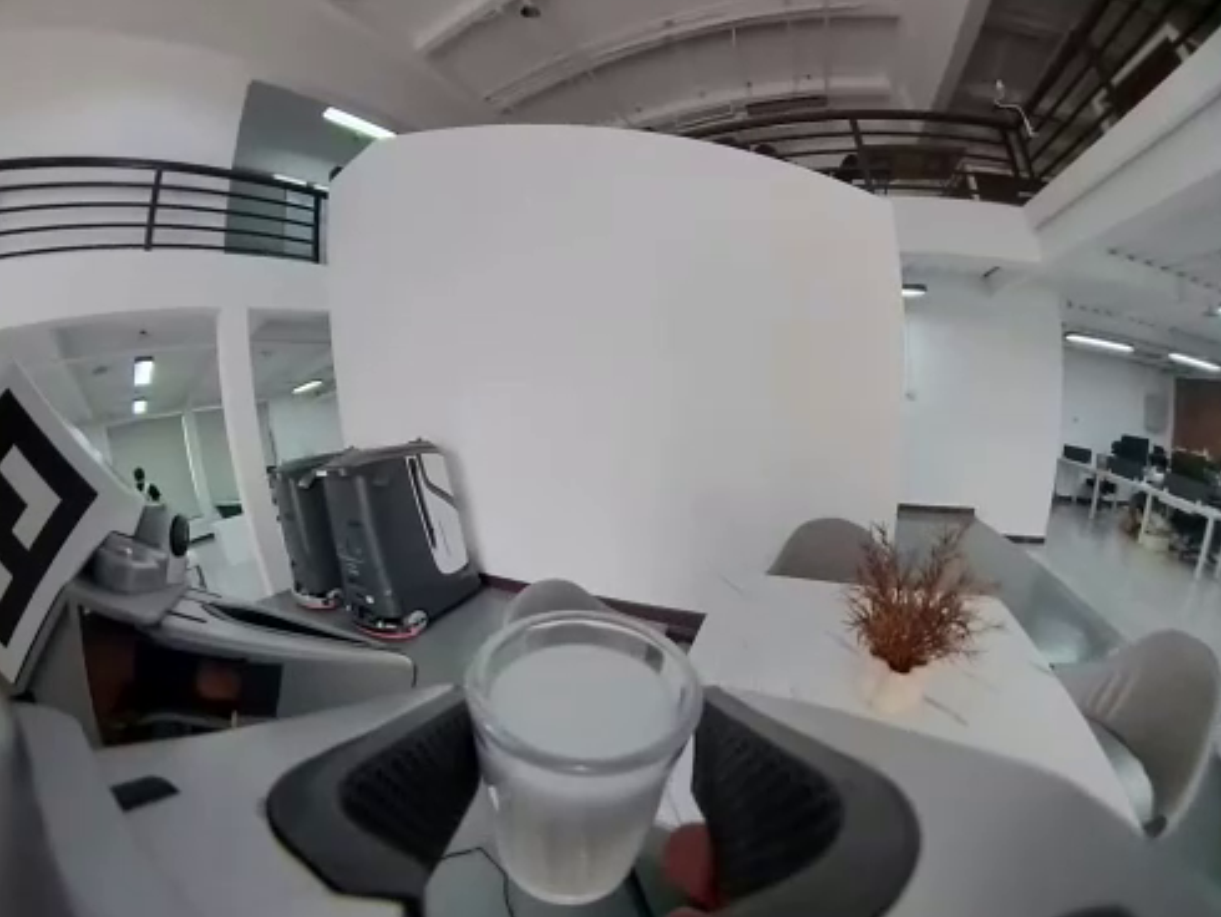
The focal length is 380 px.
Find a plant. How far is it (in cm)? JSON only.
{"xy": [910, 609], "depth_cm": 38.3}
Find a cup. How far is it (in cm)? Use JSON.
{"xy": [584, 701], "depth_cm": 8.3}
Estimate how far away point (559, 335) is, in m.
1.895
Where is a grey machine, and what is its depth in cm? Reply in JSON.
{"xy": [407, 564], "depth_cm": 200.6}
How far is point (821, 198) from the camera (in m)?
1.183
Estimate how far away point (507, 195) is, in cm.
182.0
